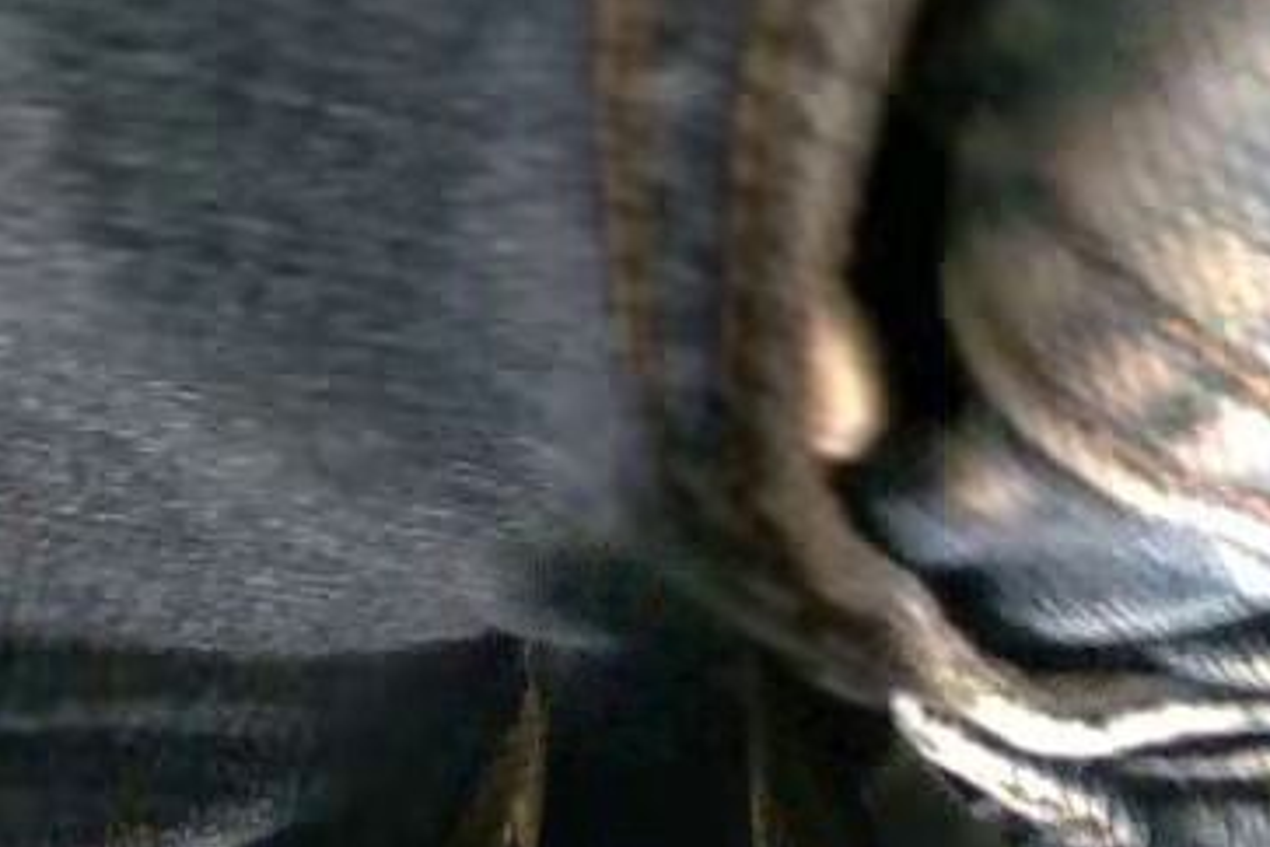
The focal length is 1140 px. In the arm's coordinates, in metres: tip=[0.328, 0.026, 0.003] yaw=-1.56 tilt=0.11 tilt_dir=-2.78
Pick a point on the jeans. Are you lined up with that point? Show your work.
Jeans: at (71, 173)
Spot straight below the gripper: (650, 648)
Error right in the image: about -0.043 m
Error up in the image: about 0.041 m
Image right, in the arm's axes = (cos(yaw), sin(yaw)) = (cos(-1.56), sin(-1.56)) = (0.011, -1.000)
Image up, in the arm's axes = (-sin(yaw), cos(yaw)) = (1.000, 0.011)
Move = error right * image right + error up * image up = -0.043 * (0.011, -1.000) + 0.041 * (1.000, 0.011) = (0.041, 0.043) m
Target = tip + move = (0.328, 0.026) + (0.041, 0.043) = (0.369, 0.069) m
Length of the move = sqrt(0.041^2 + 0.043^2) = 0.059 m
Lined up (within 0.02 m)? 0.059 >= 0.02, so no
